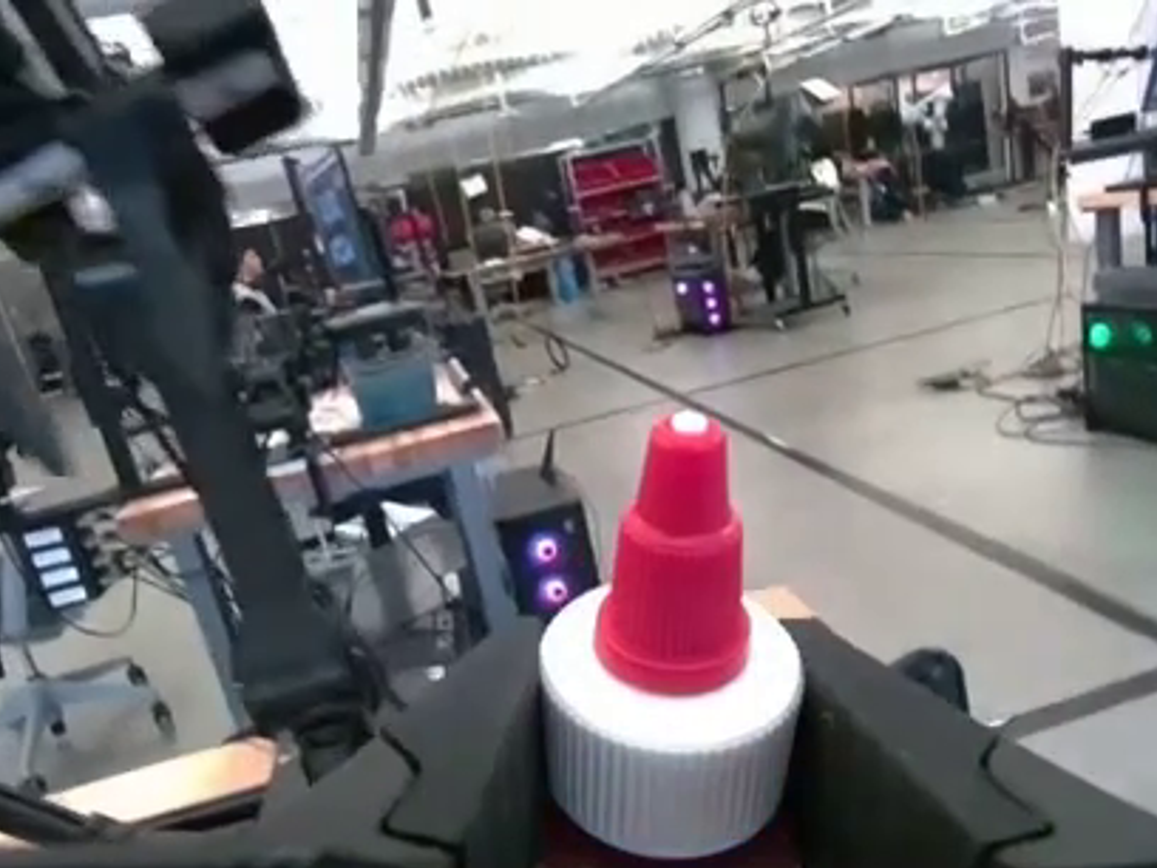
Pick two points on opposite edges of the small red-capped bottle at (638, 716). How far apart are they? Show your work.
Real size ≈ 2.3 cm
Opposite edges: (545, 712), (791, 724)
Size in the image = √((791 − 545)² + (724 − 712)²) = 246 px
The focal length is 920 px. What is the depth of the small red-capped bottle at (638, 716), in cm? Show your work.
Depth = focal length × real size / size in the image = 920 × 2.3 / 246 = 8.6 cm
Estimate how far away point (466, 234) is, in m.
6.220
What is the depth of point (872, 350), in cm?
525.8
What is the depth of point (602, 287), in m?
6.638
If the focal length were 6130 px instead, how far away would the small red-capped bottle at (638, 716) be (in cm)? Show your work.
Depth = focal length × real size / size in the image = 6130 × 2.3 / 246 = 57.3 cm
